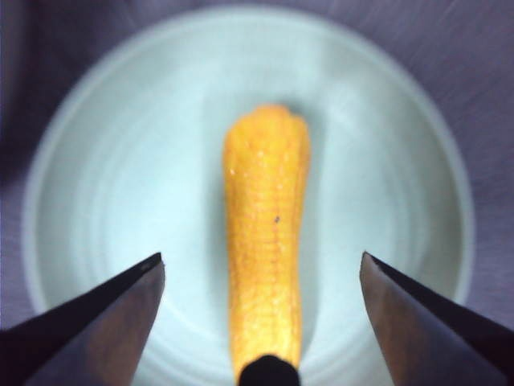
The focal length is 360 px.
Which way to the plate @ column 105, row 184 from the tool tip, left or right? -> Left.
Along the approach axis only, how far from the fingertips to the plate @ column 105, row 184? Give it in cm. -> About 6.1 centimeters.
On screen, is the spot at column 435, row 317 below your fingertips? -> Yes.
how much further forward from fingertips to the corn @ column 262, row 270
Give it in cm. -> About 1.7 centimeters.
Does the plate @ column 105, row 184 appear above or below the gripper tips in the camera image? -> Above.
